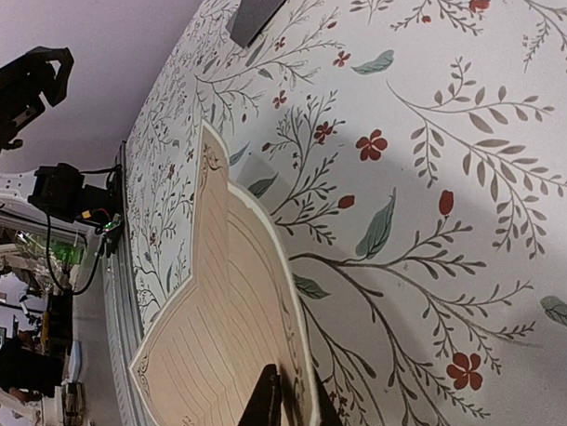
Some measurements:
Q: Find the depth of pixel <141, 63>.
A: 58.3 cm.
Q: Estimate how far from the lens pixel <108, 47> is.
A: 52.9 cm.
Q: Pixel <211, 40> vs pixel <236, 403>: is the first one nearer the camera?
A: No.
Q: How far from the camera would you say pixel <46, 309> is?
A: 278.7 cm.
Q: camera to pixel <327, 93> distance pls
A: 17.5 cm.
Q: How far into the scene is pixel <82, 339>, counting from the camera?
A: 60.1 cm.
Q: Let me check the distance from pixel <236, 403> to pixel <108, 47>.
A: 67.4 cm.
